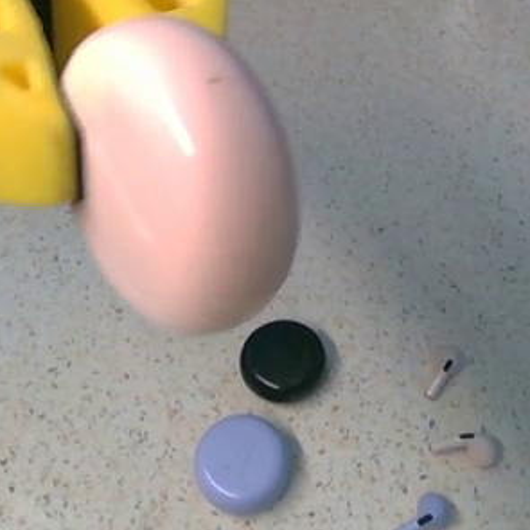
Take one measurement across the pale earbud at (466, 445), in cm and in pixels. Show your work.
Actual size ≈ 2.8 cm
Opposite edges: (443, 439), (498, 455)
Size in pixels = √((498 - 443)² + (455 - 439)²) = 57 px
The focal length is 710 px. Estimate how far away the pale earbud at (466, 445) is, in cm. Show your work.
Distance = focal length · actual size / size in pixels = 710 · 2.8 / 57 = 34.9 cm
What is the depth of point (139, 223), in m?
0.097
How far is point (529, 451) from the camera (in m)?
0.359
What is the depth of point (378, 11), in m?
0.657
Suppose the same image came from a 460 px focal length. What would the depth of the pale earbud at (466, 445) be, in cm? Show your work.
Distance = focal length · actual size / size in pixels = 460 · 2.8 / 57 = 22.6 cm
